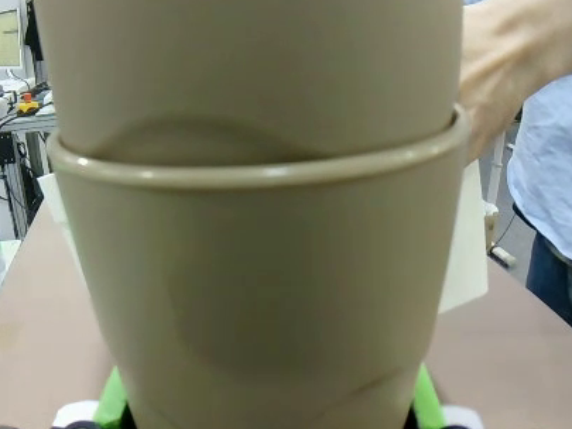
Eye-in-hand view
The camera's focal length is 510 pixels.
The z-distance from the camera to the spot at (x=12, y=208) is 2286 mm.
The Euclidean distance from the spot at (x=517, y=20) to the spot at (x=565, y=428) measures 317 mm.
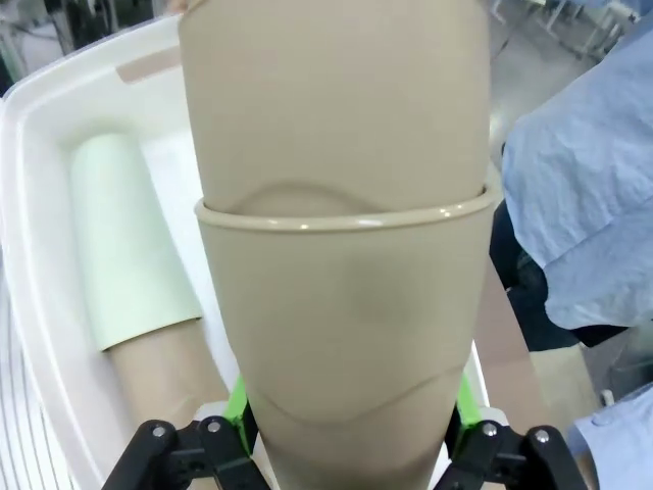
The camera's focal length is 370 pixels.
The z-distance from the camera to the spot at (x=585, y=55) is 3218 mm.
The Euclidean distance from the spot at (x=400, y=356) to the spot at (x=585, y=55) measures 5097 mm.
